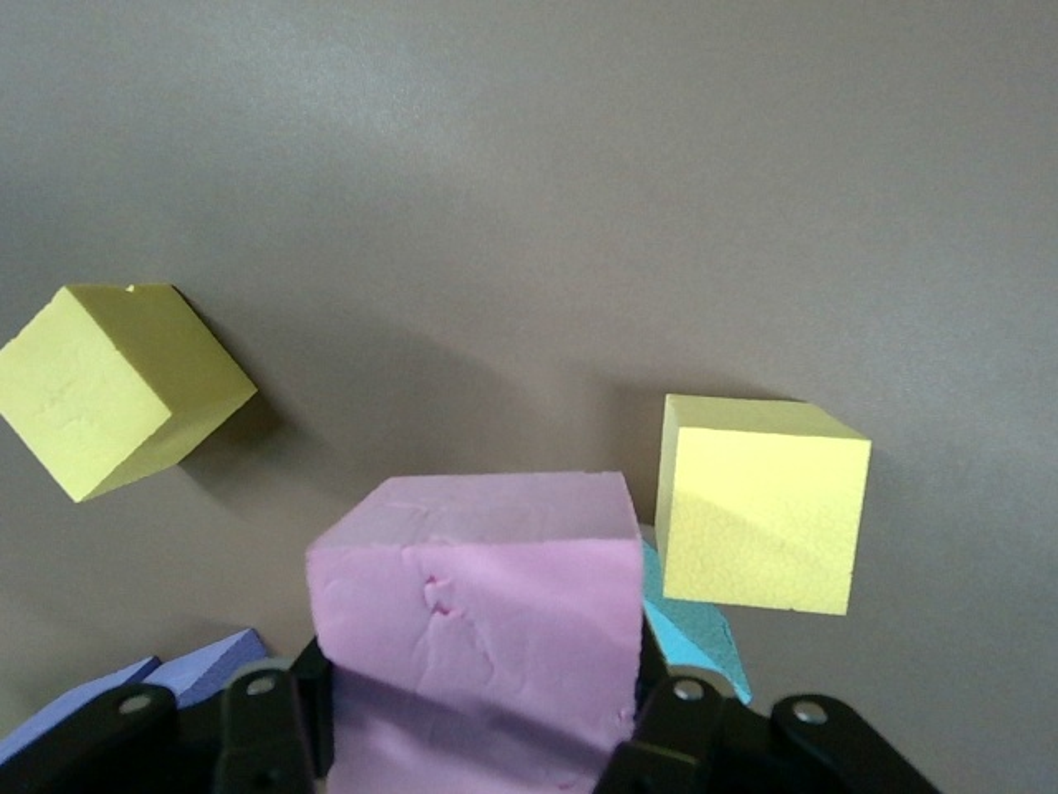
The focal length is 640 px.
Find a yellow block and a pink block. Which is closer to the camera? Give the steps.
Yellow block: at (119, 381), depth: about 23.6 cm
Pink block: at (480, 599), depth: about 11.3 cm
Depths: 11.3 < 23.6
Answer: pink block
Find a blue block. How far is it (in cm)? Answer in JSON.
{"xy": [691, 629], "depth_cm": 23.5}
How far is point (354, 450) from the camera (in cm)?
29.2
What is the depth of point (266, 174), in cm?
27.5
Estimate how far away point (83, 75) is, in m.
0.279
